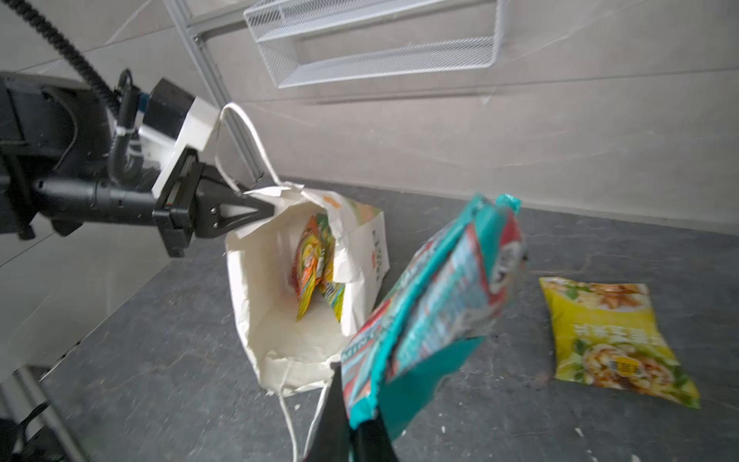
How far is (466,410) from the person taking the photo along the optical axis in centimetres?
33.7

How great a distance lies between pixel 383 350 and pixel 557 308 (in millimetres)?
418

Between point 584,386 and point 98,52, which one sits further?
point 98,52

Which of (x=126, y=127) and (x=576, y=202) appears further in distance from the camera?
(x=576, y=202)

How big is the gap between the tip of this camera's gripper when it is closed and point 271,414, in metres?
0.373

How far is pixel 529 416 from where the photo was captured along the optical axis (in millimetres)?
321

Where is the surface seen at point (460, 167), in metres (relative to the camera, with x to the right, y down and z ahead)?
(0.251, -0.140, 0.608)

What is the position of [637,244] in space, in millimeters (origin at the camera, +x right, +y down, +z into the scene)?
(490, 22, 445)

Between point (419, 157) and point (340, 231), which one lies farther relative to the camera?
point (419, 157)

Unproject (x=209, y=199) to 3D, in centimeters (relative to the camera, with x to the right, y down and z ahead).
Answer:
(-14.5, -3.0, 26.2)

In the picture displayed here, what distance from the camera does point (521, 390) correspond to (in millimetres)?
340

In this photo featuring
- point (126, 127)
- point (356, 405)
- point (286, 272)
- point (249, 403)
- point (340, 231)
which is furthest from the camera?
point (286, 272)

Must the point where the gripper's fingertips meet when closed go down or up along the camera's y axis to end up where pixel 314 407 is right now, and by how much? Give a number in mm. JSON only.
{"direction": "down", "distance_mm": 191}

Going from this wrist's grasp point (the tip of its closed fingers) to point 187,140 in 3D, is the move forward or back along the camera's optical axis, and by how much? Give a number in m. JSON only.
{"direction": "forward", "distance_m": 0.122}

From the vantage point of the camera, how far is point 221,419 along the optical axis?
392 mm

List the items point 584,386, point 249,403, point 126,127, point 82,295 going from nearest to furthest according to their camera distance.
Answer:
point 126,127 < point 584,386 < point 249,403 < point 82,295

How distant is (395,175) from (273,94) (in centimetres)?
40.4

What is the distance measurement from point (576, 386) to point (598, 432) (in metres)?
0.045

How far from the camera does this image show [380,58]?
512 millimetres

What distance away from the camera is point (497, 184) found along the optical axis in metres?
0.591

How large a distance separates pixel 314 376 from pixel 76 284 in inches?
25.85

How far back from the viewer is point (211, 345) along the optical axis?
0.485 metres

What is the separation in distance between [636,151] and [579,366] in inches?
14.65

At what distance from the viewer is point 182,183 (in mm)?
258

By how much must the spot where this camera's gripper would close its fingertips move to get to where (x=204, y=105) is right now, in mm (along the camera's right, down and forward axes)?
(-128, -153, 130)

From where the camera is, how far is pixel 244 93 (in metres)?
0.778

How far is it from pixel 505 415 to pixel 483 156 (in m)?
0.454
